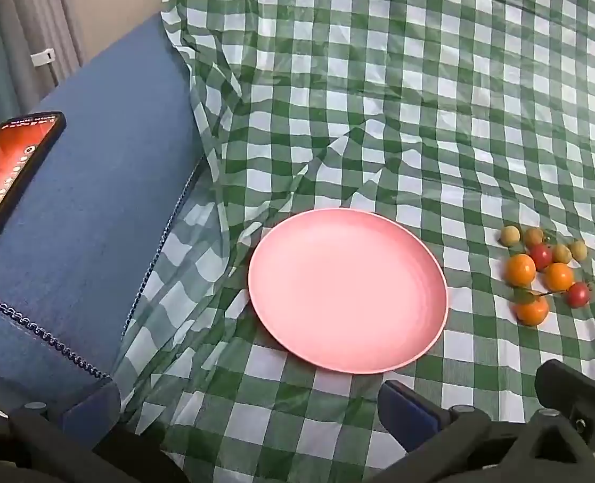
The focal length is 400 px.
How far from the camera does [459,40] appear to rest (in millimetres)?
566

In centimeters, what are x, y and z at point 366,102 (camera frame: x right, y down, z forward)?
(11.5, -22.6, 60.8)

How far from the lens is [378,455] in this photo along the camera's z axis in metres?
0.286

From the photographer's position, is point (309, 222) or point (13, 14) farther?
point (13, 14)

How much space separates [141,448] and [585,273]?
56.0 centimetres

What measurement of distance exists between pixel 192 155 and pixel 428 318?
308mm

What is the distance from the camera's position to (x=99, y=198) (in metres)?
0.286

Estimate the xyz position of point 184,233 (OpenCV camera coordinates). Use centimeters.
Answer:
(-11.9, -1.0, 40.7)

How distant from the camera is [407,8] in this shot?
0.553 meters

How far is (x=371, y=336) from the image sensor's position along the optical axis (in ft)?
1.171

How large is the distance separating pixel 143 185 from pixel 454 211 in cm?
38.0

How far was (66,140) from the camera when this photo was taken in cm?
29.3

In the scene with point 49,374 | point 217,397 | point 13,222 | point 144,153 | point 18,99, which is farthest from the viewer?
point 18,99

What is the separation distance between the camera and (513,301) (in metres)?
0.400

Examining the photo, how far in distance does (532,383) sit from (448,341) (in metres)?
0.105

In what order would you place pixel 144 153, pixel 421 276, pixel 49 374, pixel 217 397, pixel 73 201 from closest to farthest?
pixel 49 374
pixel 73 201
pixel 217 397
pixel 144 153
pixel 421 276

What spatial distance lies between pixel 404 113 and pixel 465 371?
42.5 cm

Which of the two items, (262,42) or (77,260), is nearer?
(77,260)

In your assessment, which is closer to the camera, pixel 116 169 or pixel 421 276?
pixel 116 169

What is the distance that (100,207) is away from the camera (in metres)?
0.284

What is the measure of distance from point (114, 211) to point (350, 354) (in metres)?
0.236

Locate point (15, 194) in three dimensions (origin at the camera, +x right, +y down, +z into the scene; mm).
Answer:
(-202, -40, 233)

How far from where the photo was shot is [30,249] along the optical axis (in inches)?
8.87
